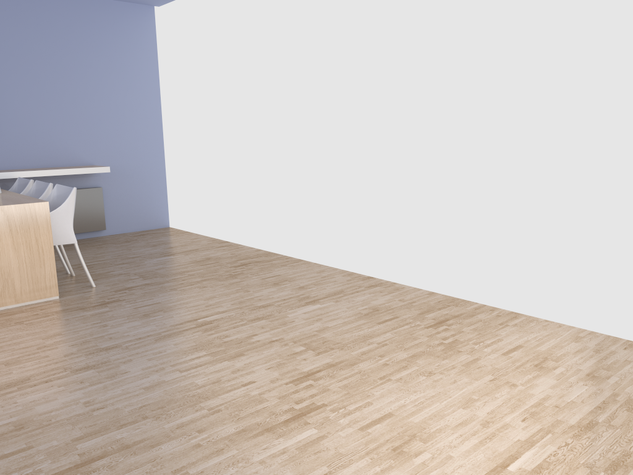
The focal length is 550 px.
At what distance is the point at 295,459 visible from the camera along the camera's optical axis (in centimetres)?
199

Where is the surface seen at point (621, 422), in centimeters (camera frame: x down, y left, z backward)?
(74, -122, -220)

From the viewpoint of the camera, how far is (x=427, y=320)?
3423 millimetres

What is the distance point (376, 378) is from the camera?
2.63 meters

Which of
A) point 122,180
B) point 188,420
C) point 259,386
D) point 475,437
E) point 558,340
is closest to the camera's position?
point 475,437

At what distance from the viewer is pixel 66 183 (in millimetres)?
6191

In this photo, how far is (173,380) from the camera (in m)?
2.66

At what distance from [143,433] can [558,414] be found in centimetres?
169

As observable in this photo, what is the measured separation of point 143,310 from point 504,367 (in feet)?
7.67

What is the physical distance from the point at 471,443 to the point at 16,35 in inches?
232

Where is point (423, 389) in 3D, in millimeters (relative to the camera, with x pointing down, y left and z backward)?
(696, -492, -2515)

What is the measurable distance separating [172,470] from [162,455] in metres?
0.11

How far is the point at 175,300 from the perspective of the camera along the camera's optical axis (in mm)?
3945

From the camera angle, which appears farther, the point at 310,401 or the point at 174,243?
the point at 174,243

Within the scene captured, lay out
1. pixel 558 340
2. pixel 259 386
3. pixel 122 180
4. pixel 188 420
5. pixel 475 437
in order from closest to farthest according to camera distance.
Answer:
1. pixel 475 437
2. pixel 188 420
3. pixel 259 386
4. pixel 558 340
5. pixel 122 180

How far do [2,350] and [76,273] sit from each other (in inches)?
69.5

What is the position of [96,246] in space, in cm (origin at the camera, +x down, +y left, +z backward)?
(10, 239, -593)

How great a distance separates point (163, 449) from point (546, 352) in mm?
1990

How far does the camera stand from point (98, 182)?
6.43 m

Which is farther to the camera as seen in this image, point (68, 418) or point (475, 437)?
point (68, 418)

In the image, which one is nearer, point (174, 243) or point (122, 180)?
point (174, 243)

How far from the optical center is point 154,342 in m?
3.15

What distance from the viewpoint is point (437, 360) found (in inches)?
111
